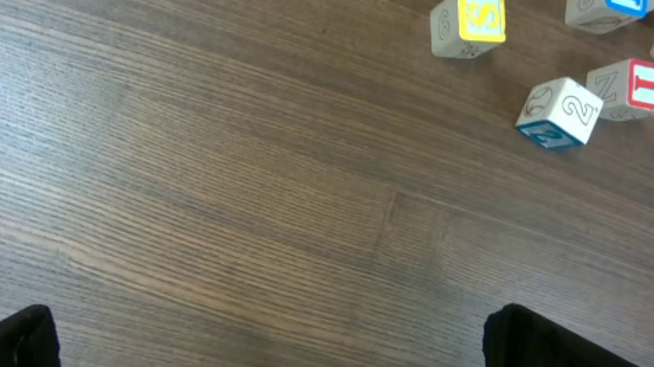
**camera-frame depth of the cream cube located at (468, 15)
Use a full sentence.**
The cream cube located at (468, 15) has a depth from the camera of 253 mm.

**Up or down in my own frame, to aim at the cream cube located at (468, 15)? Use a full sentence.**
As shown by the wrist cam, the gripper reaches the cream cube located at (468, 15) in aim by moving up.

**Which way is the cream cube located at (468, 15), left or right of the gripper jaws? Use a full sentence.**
For alignment with the cream cube located at (468, 15), the direction of travel is right.

